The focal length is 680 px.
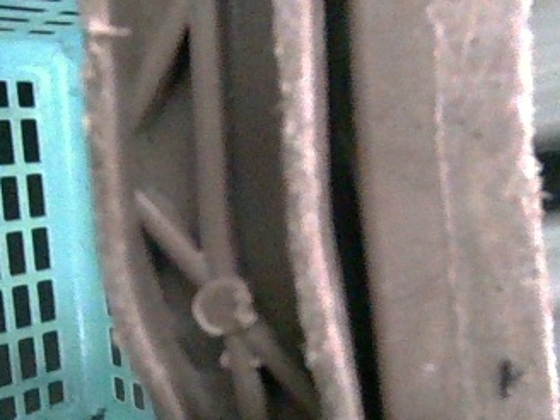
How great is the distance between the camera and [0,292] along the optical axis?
32.4cm

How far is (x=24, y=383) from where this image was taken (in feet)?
1.090

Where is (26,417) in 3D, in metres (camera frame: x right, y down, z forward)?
(-0.126, 0.103, 0.329)

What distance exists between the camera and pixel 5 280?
32.6 cm

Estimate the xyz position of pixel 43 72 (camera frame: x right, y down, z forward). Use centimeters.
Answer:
(-11.5, -6.7, 33.1)

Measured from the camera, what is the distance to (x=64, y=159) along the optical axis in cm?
34.1

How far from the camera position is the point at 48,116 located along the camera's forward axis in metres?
0.336

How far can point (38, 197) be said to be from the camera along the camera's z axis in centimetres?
33.7

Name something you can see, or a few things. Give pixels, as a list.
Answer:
- handles (432, 243)

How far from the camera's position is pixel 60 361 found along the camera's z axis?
347 millimetres

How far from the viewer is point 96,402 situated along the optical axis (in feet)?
1.164
